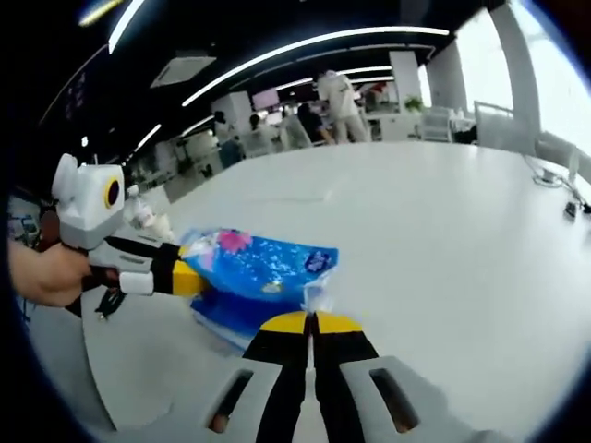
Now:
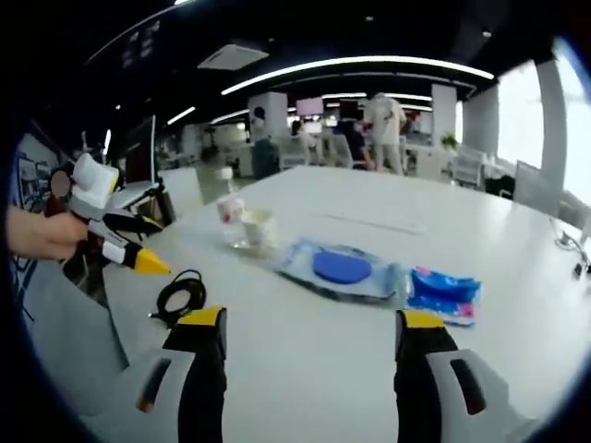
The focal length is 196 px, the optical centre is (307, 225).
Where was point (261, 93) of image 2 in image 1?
[222, 96]
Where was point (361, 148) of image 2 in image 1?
[319, 127]
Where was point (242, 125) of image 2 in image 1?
[210, 132]
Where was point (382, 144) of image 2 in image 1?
[342, 119]
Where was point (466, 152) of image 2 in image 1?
[433, 111]
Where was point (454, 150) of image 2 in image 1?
[419, 112]
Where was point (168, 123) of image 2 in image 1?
[138, 146]
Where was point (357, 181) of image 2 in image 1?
[287, 161]
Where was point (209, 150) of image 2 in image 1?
[184, 163]
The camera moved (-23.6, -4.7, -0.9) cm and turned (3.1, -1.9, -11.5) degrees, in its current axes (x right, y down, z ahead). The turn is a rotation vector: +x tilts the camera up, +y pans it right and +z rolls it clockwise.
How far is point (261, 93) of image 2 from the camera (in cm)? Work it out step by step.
In image 1: (222, 96)
Lens distortion: too large to triangulate
Estimated depth ~ 482.4 cm
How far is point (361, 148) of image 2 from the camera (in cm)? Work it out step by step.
In image 1: (319, 127)
Lens distortion: too large to triangulate
Estimated depth ~ 227.9 cm
